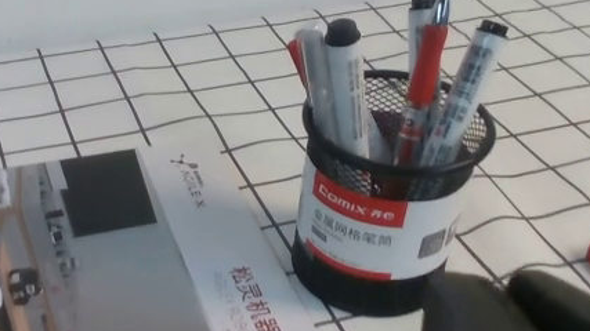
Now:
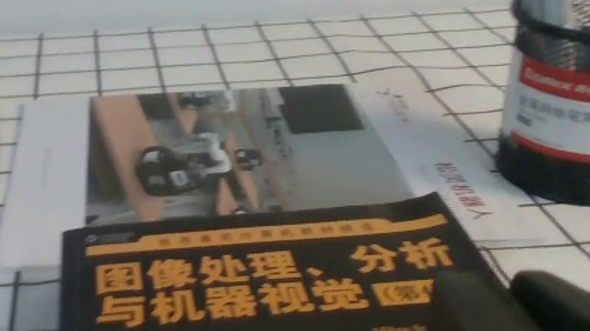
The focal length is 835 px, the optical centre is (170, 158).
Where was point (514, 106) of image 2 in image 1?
[309, 217]
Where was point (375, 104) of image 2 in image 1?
[168, 179]
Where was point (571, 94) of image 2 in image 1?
[366, 218]
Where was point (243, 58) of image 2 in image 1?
[23, 112]
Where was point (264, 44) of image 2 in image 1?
[48, 88]
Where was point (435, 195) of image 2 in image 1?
out of view
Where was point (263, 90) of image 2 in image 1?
[43, 167]
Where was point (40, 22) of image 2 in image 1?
out of view
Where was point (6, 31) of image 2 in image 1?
out of view
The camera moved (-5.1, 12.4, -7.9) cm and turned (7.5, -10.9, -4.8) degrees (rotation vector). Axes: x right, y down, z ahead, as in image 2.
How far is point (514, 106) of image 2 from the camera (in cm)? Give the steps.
In image 1: (309, 217)
Lens distortion: small
Corrected for the turn = (309, 217) rotated by (-7.5, 10.9, 4.8) degrees = (474, 354)
Parallax in y = 354 - 106 = 248 px
Pixels from centre = 354 - 158 = 196 px
Depth = (focal length × move down - pixels from centre × move ahead) / parallax = (835 × 12.4 - 196 × (-7.9)) / 248 = (10354 - (-1548.4)) / 248 = 11902.4 / 248 = 48.0 cm
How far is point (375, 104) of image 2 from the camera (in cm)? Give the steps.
In image 1: (168, 179)
Lens distortion: small
Corrected for the turn = (168, 179) rotated by (-7.5, 10.9, 4.8) degrees = (323, 297)
Parallax in y = 297 - 104 = 193 px
Pixels from centre = 297 - 158 = 139 px
Depth = (focal length × move down - pixels from centre × move ahead) / parallax = (835 × 12.4 - 139 × (-7.9)) / 193 = (10354 - (-1098.1)) / 193 = 11452.1 / 193 = 59.3 cm
